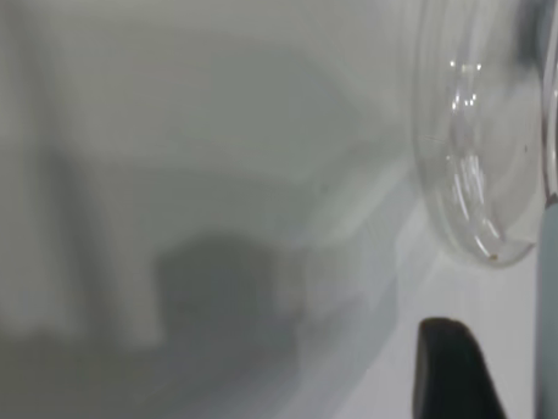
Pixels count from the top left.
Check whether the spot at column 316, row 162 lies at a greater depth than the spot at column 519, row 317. no
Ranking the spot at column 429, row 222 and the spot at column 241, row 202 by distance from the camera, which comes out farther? spot at column 429, row 222
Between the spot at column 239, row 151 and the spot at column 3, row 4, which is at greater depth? spot at column 239, row 151
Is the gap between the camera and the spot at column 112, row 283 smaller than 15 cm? yes
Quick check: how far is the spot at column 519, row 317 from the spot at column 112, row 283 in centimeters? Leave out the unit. 16.1
